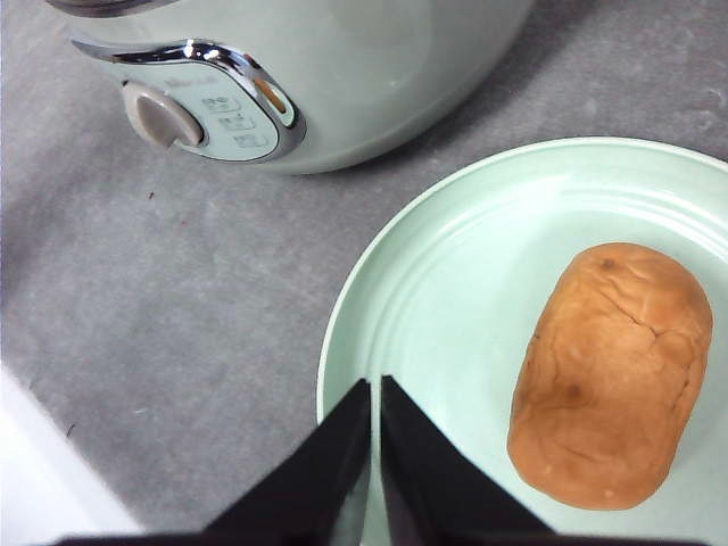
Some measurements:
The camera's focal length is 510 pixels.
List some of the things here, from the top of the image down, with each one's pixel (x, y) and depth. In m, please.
light green plate: [446, 300], 0.240 m
brown bread roll: [612, 371], 0.156 m

